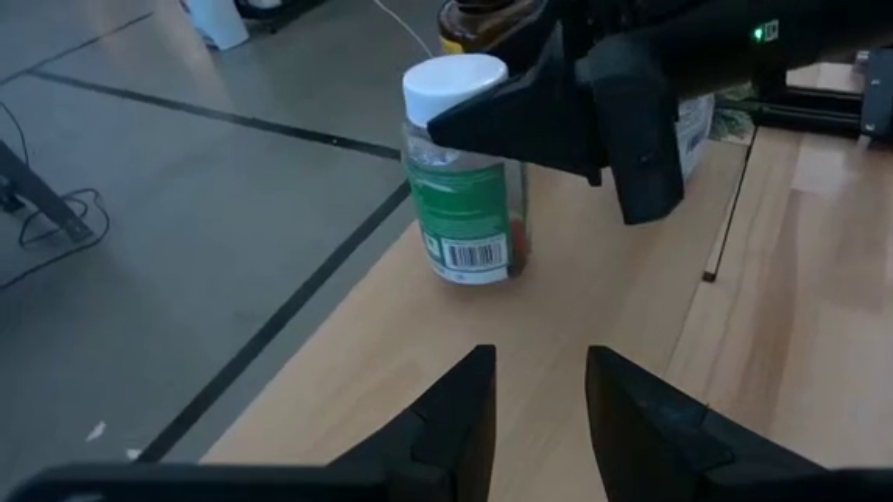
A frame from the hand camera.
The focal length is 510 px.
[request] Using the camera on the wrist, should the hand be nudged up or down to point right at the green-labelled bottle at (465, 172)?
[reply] Up
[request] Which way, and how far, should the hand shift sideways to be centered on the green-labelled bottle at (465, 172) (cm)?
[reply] 2.8 centimeters left
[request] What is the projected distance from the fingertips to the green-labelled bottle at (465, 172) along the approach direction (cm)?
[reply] 14.6 centimeters
